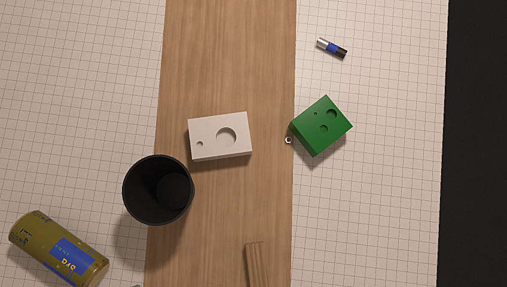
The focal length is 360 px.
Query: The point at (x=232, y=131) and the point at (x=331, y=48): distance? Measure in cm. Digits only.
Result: 20.9
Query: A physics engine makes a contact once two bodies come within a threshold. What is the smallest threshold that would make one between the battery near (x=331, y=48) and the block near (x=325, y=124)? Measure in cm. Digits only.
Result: 7.8
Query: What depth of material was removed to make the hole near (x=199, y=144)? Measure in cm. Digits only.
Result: 0.6
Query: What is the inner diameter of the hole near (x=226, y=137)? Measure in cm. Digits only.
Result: 3.0
